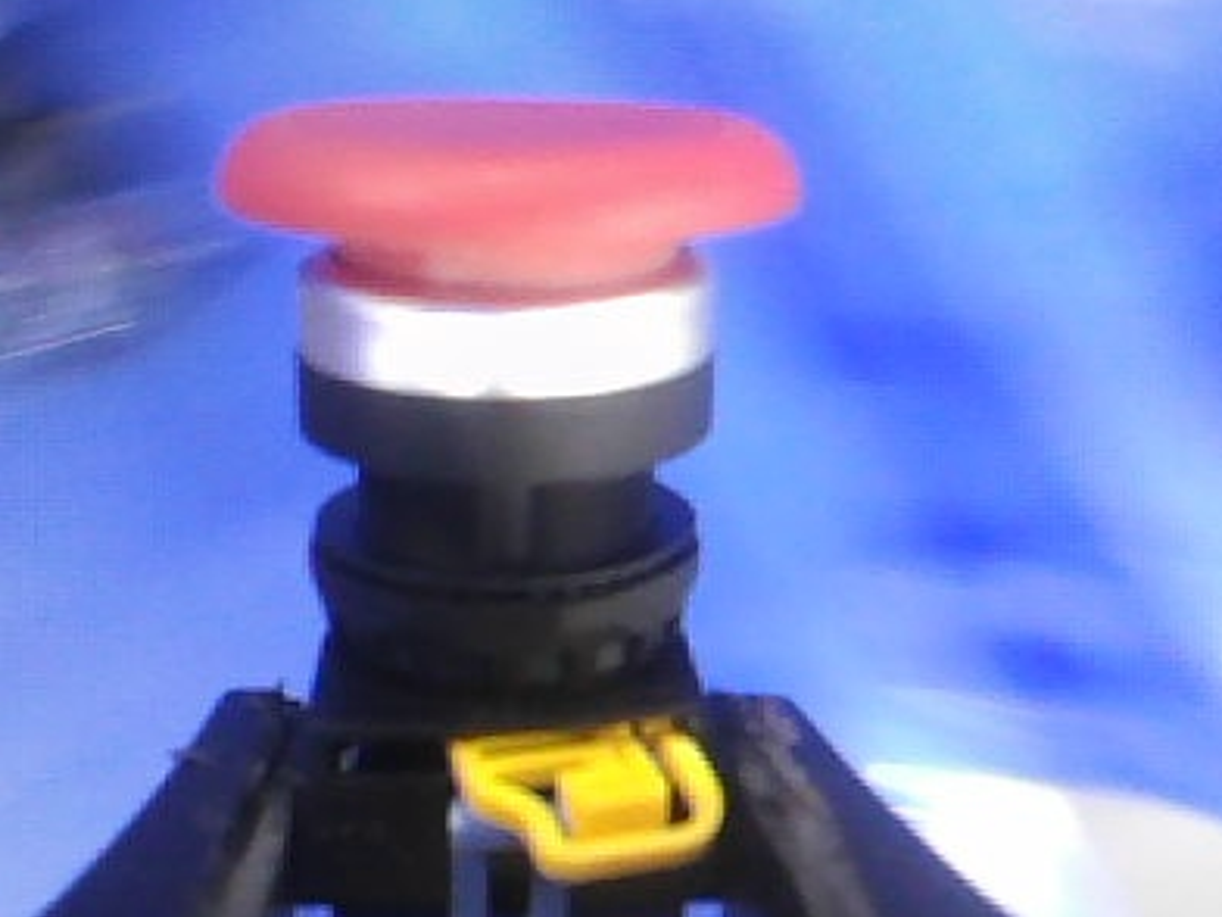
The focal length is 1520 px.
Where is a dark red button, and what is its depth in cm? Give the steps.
Position in the image: (506, 201)
Edge pixels: (226, 201), (796, 201)
Size in pixels = 796 - 226 = 570 px
Real size: about 3.8 cm
Depth = focal length * real size / size in pixels = 1520 * 3.8 / 570 = 10.1 cm
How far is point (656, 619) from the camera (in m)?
0.109
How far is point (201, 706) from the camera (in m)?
0.314
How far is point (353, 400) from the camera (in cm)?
10.2
